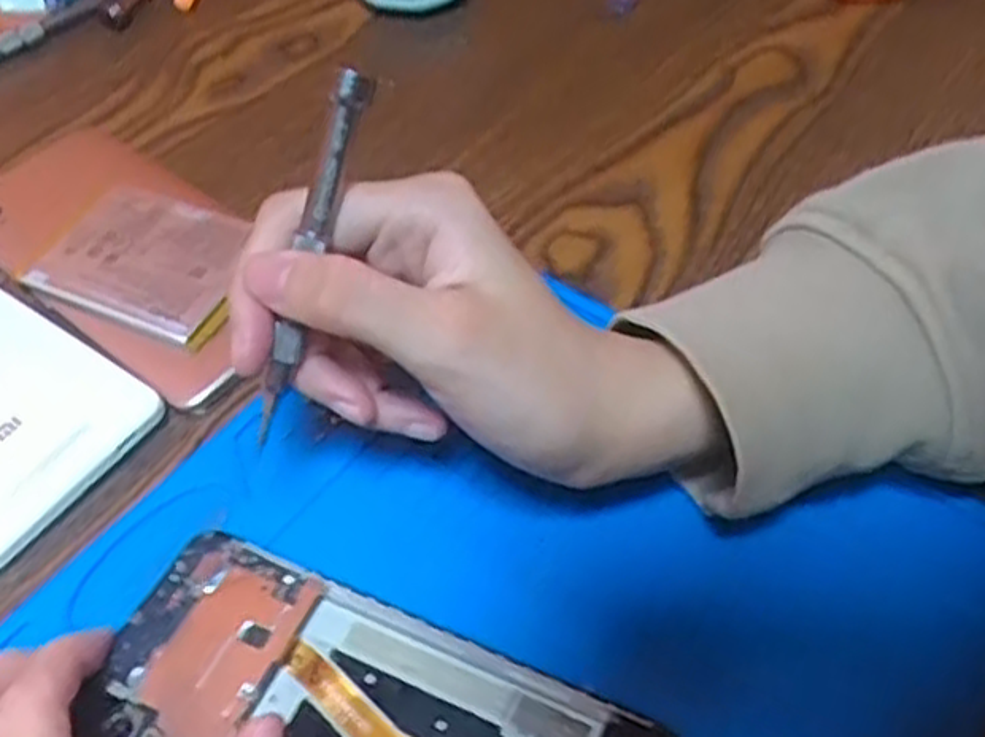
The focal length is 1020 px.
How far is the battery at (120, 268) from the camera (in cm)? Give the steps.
Edges: (44, 255), (224, 320)
Real size parallel to the image plane ≈ 7.0 cm
Size in the image = √((224 - 44)² + (320 - 255)²) = 191 px
Depth = focal length · real size / size in the image = 1020 · 7.0 / 191 = 37.4 cm
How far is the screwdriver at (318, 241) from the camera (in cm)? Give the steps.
Edges: (356, 72), (259, 445)
Real size parallel to the image plane ≈ 9.7 cm
Size in the image = √((356 - 259)² + (445 - 72)²) = 385 px
Depth = focal length · real size / size in the image = 1020 · 9.7 / 385 = 25.7 cm
